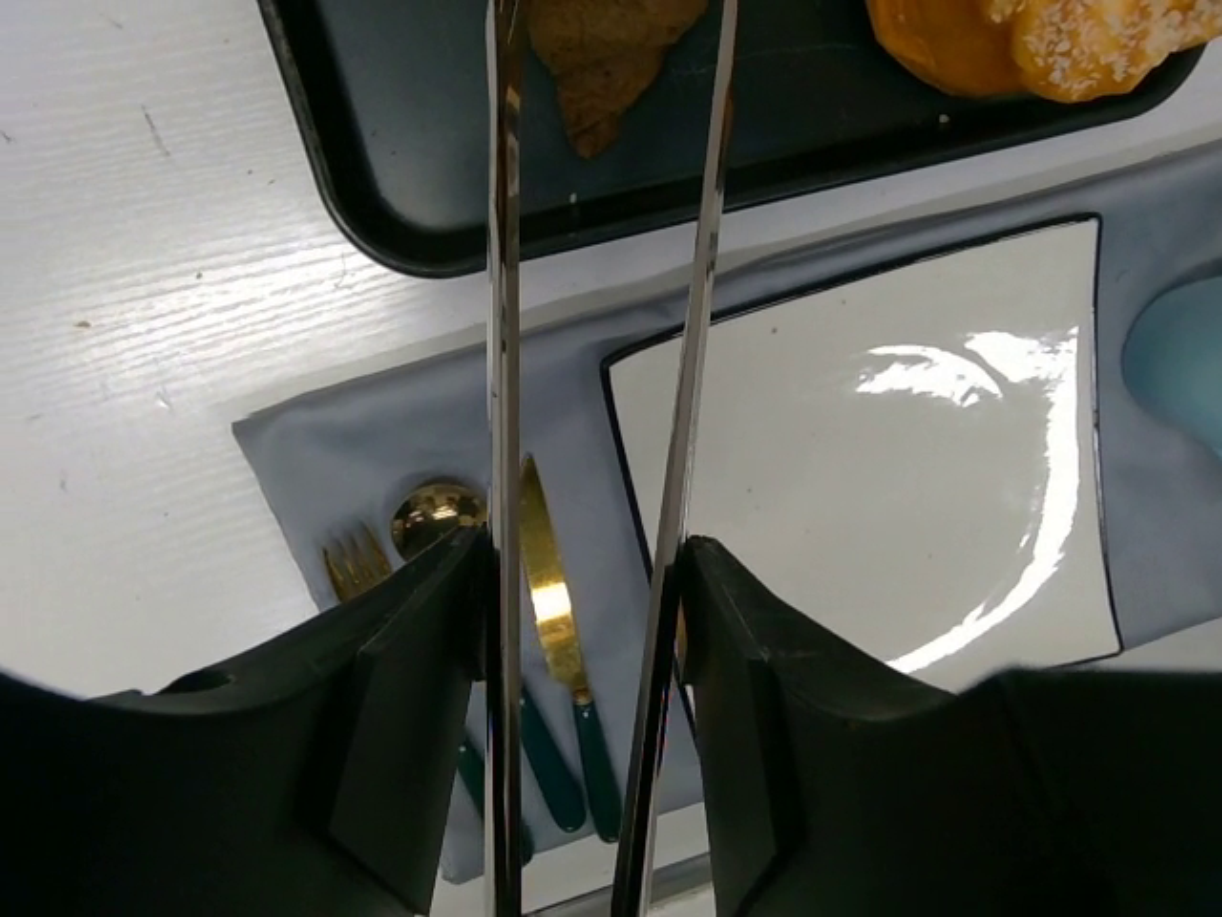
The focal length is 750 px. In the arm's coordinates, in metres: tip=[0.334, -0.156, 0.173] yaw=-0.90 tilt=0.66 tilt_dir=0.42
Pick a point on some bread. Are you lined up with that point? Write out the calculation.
Bread: pixel (1054, 48)
Where the gripper would land, going straight down: (521, 415)
Gap right in the image ≈ 0.151 m
Gap up in the image ≈ 0.119 m
Image right, in the arm's axes = (cos(yaw), sin(yaw)) = (cos(-0.90), sin(-0.90)) = (0.622, -0.783)
Image up, in the arm's axes = (-sin(yaw), cos(yaw)) = (0.783, 0.622)
Move = gap right × image right + gap up × image up = 0.151 × (0.622, -0.783) + 0.119 × (0.783, 0.622) = (0.187, -0.044) m
New position = tip + move = (0.334, -0.156) + (0.187, -0.044) = (0.521, -0.200) m
Length of the move = √(0.187² + (-0.044)²) = 0.192 m
Lined up (within 0.02 m)? 0.192 ≥ 0.02, so no
